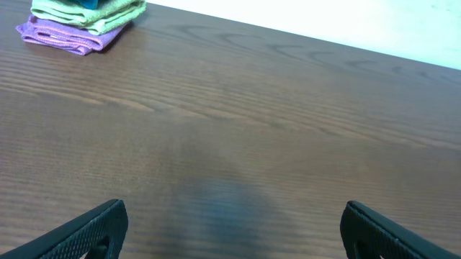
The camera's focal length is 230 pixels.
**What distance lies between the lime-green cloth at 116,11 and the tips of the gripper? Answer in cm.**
41.8 cm.

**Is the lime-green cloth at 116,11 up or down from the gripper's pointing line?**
Up.

